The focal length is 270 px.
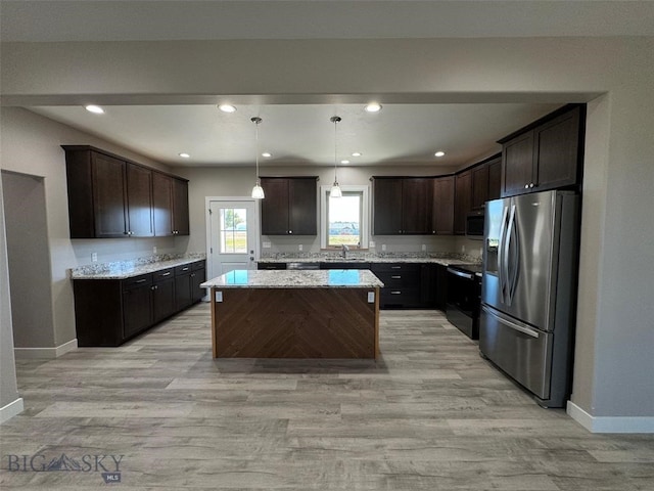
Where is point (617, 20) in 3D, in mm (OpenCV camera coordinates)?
(1832, -1414, 1717)

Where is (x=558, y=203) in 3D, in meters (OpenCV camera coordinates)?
(1.80, -0.33, 2.12)

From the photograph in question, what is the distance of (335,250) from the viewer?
5594mm

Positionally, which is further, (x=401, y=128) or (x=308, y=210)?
(x=308, y=210)

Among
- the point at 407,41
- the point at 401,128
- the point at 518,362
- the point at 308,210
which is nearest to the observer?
the point at 407,41

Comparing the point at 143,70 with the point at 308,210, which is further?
the point at 308,210

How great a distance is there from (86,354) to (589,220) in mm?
5209

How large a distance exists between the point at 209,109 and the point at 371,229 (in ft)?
11.7

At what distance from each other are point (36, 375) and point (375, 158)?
17.2ft

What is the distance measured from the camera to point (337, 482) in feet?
5.21

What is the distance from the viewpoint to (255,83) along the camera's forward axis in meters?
1.92

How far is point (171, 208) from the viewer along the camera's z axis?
16.4 ft

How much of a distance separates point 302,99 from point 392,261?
3586 millimetres

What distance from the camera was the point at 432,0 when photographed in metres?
1.59

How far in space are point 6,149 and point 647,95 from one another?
545 cm

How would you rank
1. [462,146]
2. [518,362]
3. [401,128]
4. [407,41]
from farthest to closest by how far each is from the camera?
[462,146] → [401,128] → [518,362] → [407,41]

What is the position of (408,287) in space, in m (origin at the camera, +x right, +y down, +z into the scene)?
(1.51, 0.79, 5.05)

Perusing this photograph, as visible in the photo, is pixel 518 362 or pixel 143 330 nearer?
pixel 518 362

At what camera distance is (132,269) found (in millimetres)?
4113

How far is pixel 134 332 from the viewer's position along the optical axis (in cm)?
365

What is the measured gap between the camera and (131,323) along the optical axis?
142 inches

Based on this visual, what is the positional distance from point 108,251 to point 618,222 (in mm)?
5658

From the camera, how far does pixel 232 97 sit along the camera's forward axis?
77.9 inches
